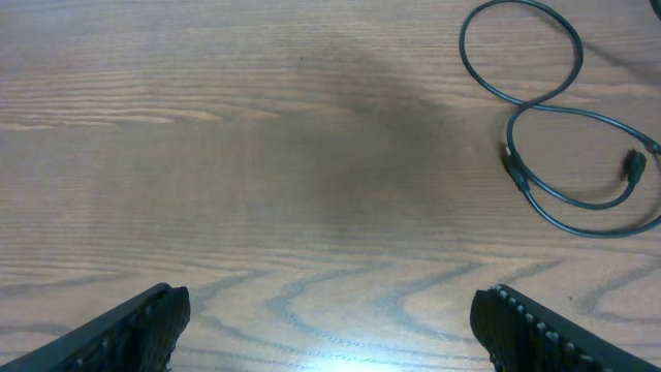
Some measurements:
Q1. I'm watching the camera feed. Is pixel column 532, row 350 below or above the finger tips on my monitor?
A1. Below

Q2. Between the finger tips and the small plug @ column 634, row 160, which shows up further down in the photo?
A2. The finger tips

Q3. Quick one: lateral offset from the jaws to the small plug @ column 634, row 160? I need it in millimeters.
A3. Right: 326 millimeters

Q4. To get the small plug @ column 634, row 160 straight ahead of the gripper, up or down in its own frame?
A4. Down

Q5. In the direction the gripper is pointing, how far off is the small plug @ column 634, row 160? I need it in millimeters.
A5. 265 millimeters

